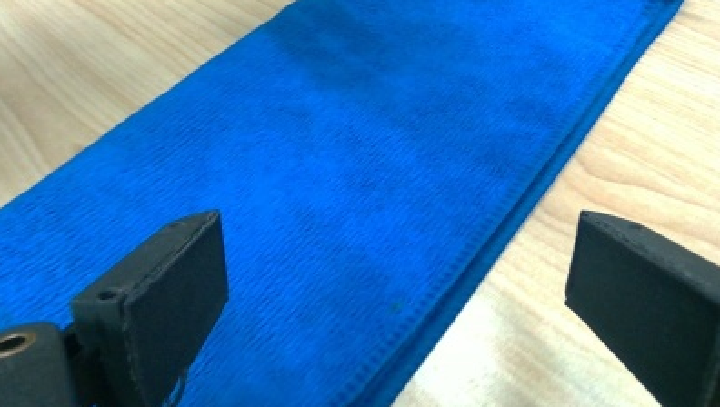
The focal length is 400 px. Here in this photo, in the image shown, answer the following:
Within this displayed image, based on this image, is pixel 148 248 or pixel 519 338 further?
pixel 519 338

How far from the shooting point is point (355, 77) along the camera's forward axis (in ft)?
0.585

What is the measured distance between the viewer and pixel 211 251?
0.285 feet

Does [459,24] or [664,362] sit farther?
[459,24]

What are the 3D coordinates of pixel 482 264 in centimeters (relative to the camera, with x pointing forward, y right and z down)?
(13.0, 4.0, 2.0)

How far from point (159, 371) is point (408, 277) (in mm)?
79

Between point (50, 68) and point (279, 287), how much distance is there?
186 millimetres

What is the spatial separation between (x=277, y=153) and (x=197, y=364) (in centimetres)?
8.1

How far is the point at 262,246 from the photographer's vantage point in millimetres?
138

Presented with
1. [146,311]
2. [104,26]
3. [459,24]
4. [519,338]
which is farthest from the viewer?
[104,26]

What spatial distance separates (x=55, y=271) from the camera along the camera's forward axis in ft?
0.439

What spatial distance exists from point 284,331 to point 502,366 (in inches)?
2.59

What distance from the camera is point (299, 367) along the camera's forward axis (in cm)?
11.6

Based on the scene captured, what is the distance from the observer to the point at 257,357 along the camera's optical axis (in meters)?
0.119

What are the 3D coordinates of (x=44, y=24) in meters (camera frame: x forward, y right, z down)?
(0.229, -0.184, -0.104)

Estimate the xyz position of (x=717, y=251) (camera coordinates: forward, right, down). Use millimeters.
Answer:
(126, 115, 16)

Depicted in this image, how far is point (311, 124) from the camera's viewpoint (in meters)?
0.166

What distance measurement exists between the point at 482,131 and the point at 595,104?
4.9cm

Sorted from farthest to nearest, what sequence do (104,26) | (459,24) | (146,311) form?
1. (104,26)
2. (459,24)
3. (146,311)

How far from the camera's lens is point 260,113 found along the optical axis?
6.78 inches

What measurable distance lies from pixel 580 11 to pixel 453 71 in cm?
7.4

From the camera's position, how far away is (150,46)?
209 mm

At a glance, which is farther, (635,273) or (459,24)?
(459,24)
